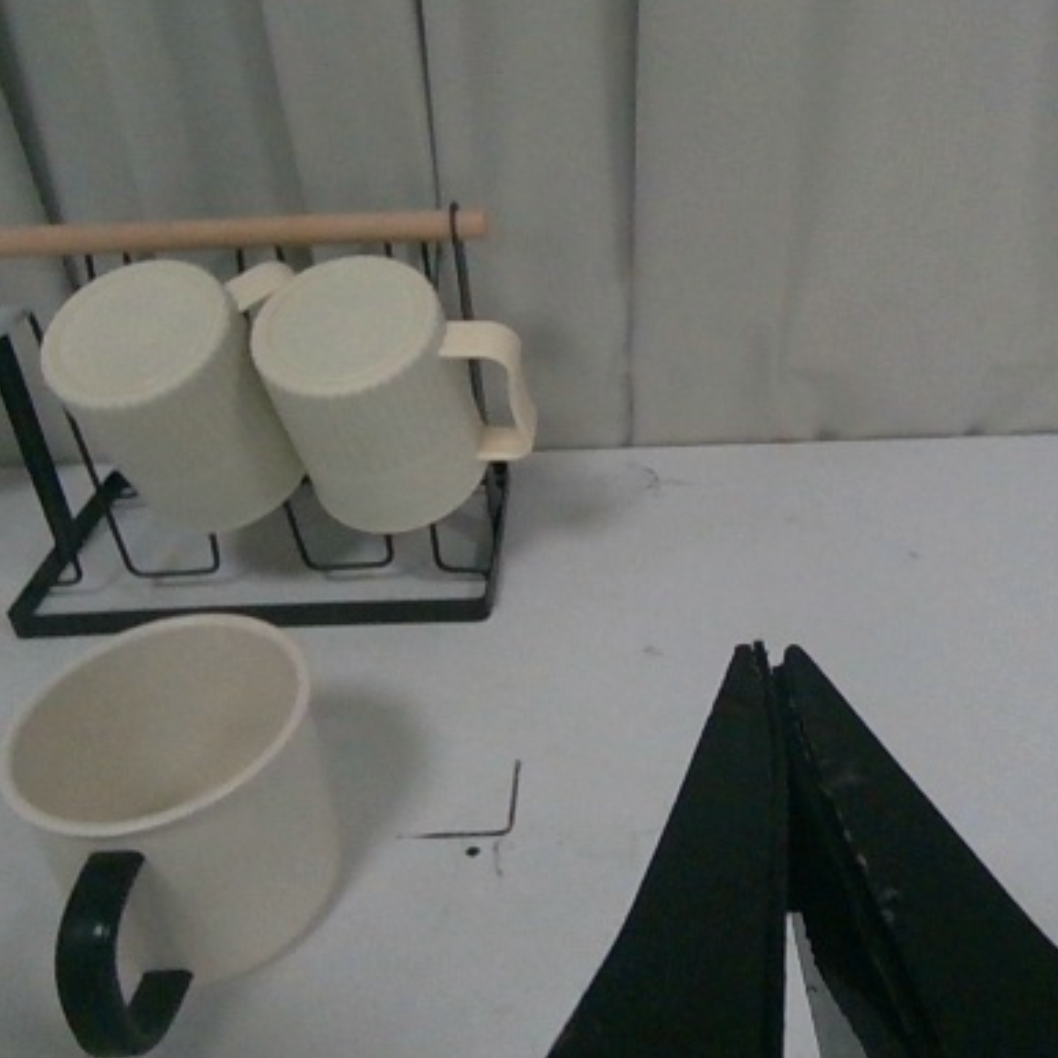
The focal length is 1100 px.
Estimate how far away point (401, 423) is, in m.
0.428
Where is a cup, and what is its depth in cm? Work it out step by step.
Pixel: (163, 771)
Edges: (127, 632), (222, 976)
Apparent size = √((222 - 127)² + (976 - 632)²) = 357 px
Actual size ≈ 11.6 cm
Depth = focal length × actual size / apparent size = 1100 × 11.6 / 357 = 35.7 cm
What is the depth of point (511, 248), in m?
0.551
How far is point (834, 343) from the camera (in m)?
0.595
